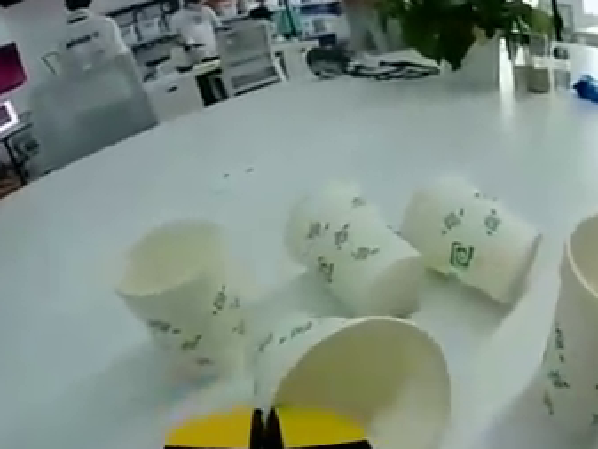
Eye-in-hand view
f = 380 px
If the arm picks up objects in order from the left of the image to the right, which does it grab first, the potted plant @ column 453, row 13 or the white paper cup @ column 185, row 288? the white paper cup
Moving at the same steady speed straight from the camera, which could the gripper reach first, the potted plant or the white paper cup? the white paper cup
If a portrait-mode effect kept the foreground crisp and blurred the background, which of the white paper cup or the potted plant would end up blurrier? the potted plant
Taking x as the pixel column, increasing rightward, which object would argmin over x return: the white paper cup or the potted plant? the white paper cup
